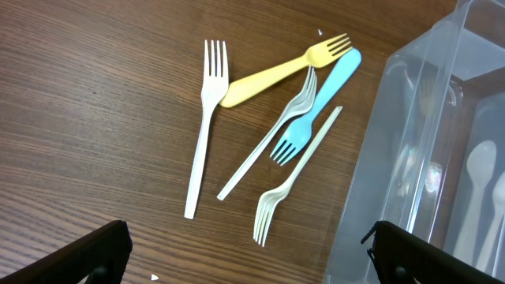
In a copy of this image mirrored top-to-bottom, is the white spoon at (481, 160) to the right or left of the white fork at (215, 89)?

Right.

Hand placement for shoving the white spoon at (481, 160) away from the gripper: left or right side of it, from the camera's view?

Left.

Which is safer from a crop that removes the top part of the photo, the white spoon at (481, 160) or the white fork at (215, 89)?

The white spoon.

